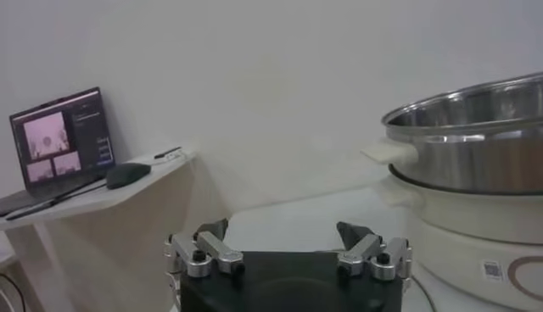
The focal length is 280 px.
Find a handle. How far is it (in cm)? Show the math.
Position in the image: (389, 152)
Endpoints: (361, 151), (417, 151)
Apparent size = 417 - 361 = 56 px
Physical size ~ 7.4 cm
Distance from the camera = focal length * physical size / apparent size = 280 * 7.4 / 56 = 37.0 cm
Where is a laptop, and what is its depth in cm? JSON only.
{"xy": [61, 131], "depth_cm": 85.7}
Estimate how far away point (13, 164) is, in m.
0.95
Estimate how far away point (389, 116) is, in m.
0.45
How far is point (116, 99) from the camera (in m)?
0.83
